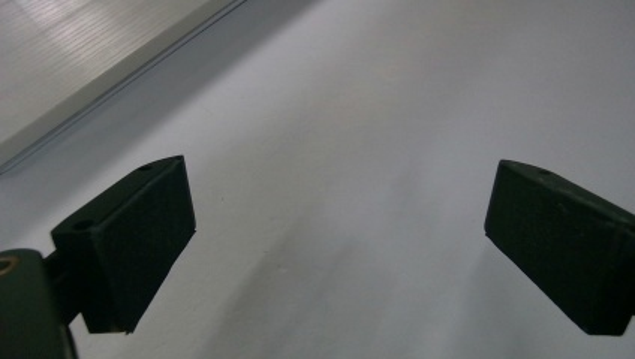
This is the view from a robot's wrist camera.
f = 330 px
Q: Estimate the distance between the camera and the spot at (172, 328). In centimeters, please. Answer in JSON.
A: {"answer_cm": 12.4}
Q: Can you see whether the spot at (84, 72) or the spot at (465, 162) is farther from the camera? Answer in JSON.
A: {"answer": "spot at (84, 72)"}
Q: So how far is the spot at (599, 59) from the spot at (92, 124), in centimeters? Answer in JSON.
A: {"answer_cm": 28.5}
Q: Compute the depth of the spot at (92, 124) in camera coordinates. In centimeters, please. Answer in JSON.
A: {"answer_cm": 17.8}
Q: How far away does the spot at (599, 59) sit from the point where this was shot, in centimeters? Answer in JSON.
A: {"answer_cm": 18.1}
Q: Looking at this photo, what's the depth of the spot at (306, 211), in centimeters? Answer in JSON.
A: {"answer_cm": 14.5}
Q: what is distance of the spot at (220, 81) to the camera
In centimeters, please. Answer in JSON.
A: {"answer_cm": 18.9}
